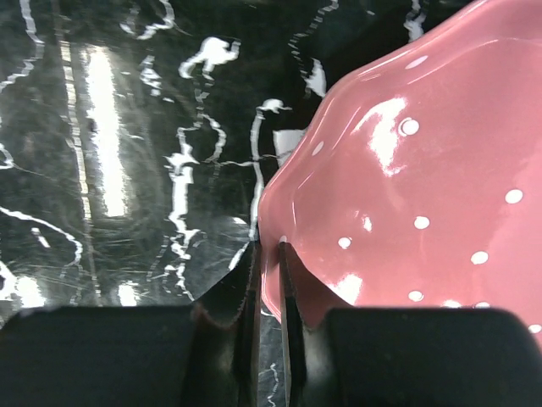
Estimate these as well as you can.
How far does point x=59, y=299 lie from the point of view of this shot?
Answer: 17.2 cm
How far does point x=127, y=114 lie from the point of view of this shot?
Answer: 13.2 cm
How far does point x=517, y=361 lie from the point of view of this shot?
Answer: 3.0 cm
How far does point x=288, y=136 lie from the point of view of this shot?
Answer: 14.2 cm
